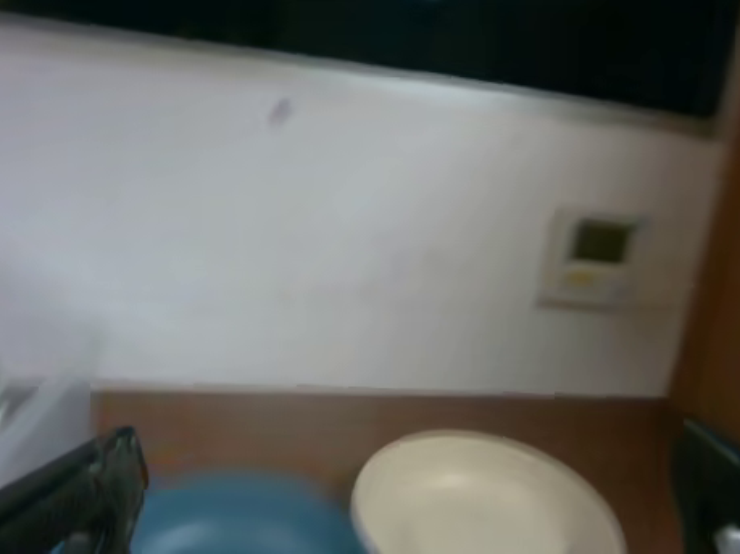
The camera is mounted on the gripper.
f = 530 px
1. How far must I push the gripper forward so the fingertips line up with the blue bowl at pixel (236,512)? Tell me briefly.
Roughly 20.4 cm.
2. Tell me whether the blue bowl is left or right of the end effector. Answer in a sentence.
I'd say left.
3. up or down in the picture so the gripper points at the blue bowl
Tell me briefly.
Should be down.
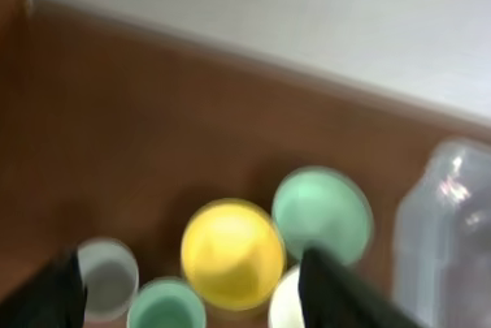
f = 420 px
4. How far must I push the gripper forward so the fingertips line up with the green cup at pixel (166,313)? Tell me briefly.
Roughly 25.1 cm.
5. Tell me whether the green cup at pixel (166,313) is left or right of the end effector. Answer in a sentence.
I'd say left.
6. up or down in the picture so the gripper points at the green cup at pixel (166,313)
Tell me briefly.
Should be down.
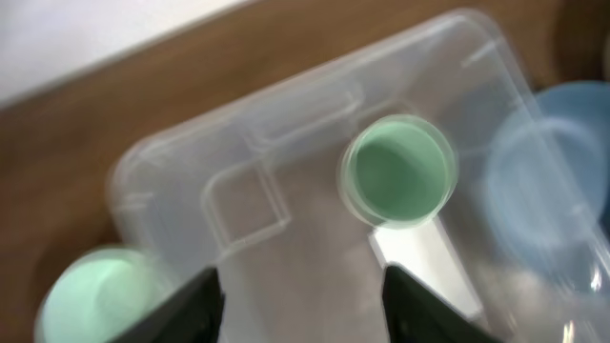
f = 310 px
7. How far must I push the gripper forward so the fingertips line up with the green cup at pixel (398,162)? Tell me briefly.
Roughly 17.2 cm.
8. Tell me whether the container at pixel (225,199) is left or right of the end effector. Answer in a sentence.
I'd say left.
